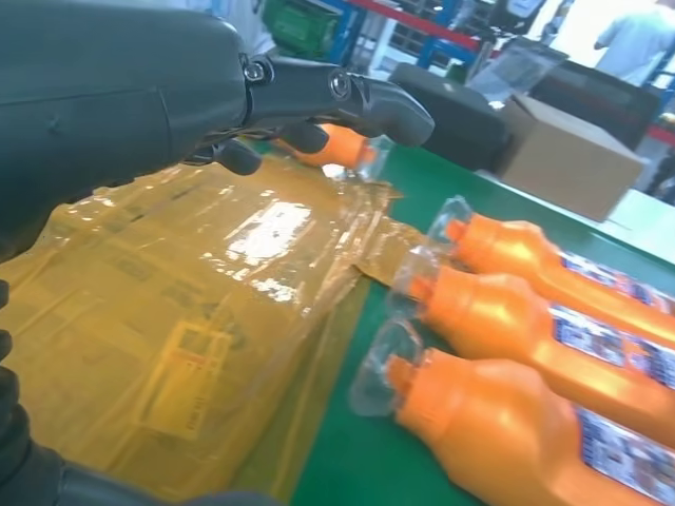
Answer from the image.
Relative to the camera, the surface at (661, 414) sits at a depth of 30.5 centimeters.
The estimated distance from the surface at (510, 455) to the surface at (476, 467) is 2.0 centimeters.
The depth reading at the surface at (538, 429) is 22.1 centimeters.
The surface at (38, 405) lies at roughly 20.3 centimeters from the camera.
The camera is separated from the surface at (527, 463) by 21.7 centimeters.
